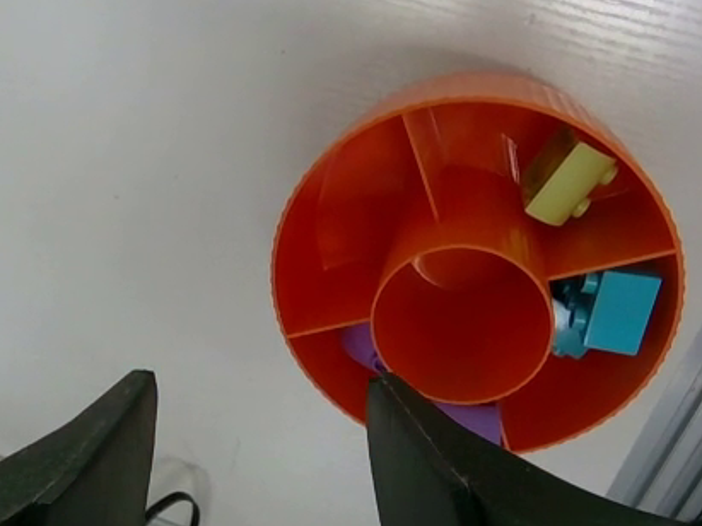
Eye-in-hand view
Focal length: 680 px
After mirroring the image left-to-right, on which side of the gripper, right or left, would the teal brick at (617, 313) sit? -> left
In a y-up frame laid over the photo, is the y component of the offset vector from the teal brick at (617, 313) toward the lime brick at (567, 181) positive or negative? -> positive
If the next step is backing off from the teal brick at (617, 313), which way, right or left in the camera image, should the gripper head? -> left
